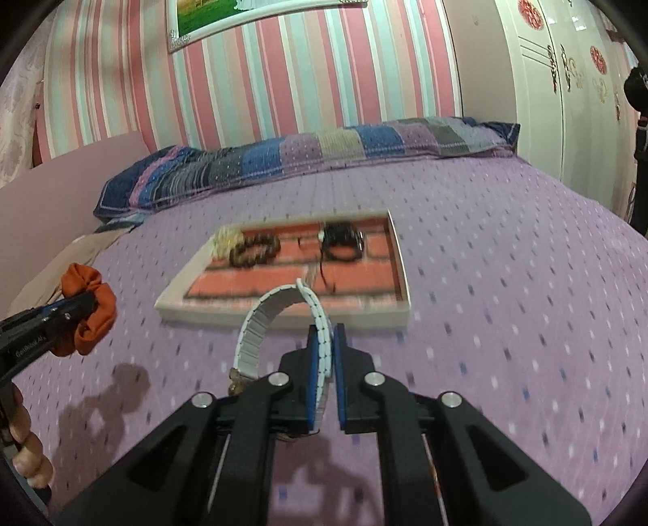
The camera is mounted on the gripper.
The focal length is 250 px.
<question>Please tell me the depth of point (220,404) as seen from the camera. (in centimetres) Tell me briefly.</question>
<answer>The camera is separated from point (220,404) by 6.6 centimetres.</answer>
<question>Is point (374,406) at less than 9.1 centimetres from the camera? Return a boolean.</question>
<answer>True</answer>
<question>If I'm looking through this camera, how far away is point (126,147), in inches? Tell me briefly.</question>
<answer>The camera is separated from point (126,147) by 46.2 inches.</answer>
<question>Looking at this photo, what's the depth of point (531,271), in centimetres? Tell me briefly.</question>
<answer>The camera is separated from point (531,271) by 27.2 centimetres.</answer>
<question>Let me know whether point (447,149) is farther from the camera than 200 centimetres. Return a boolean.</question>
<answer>False</answer>
